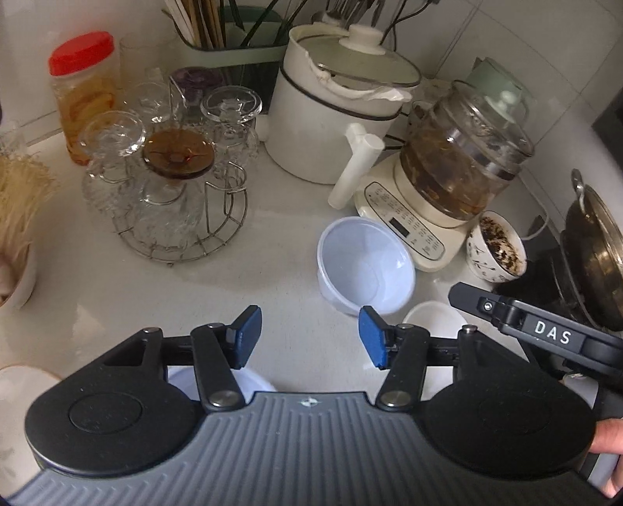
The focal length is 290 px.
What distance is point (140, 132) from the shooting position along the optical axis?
0.656 feet

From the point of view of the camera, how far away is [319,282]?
326 millimetres

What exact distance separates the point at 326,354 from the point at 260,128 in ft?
1.002

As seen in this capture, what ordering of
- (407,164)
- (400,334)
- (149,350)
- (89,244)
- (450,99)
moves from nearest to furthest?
(149,350) → (400,334) → (89,244) → (450,99) → (407,164)

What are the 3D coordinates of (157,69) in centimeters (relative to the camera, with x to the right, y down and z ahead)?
(-18.2, -20.7, 26.4)

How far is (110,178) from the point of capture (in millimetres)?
212

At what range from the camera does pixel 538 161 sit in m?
0.659

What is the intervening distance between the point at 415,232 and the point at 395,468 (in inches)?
14.42

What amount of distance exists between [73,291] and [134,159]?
16.8cm

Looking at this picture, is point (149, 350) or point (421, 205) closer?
point (149, 350)

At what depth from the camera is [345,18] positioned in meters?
0.367

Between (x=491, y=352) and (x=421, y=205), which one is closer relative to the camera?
(x=491, y=352)

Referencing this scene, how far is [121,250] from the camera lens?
10.94 inches

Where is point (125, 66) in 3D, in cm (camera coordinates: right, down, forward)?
(-24.0, -22.9, 26.7)

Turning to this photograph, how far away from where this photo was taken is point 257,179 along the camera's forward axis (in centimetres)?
38.8

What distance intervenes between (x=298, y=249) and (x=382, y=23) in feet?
1.853

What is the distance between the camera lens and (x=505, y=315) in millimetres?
149

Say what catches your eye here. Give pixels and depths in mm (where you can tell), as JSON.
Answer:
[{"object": "wok", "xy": [592, 249]}, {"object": "red-lidded jar", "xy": [84, 93], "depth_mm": 242}, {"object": "translucent pale-blue plastic bowl", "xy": [366, 269], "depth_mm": 367}, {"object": "shallow pale-blue bowl", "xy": [254, 383], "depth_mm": 223}, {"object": "white ceramic bowl", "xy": [436, 319], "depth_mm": 324}, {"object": "white electric pot", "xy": [335, 113], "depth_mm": 307}]
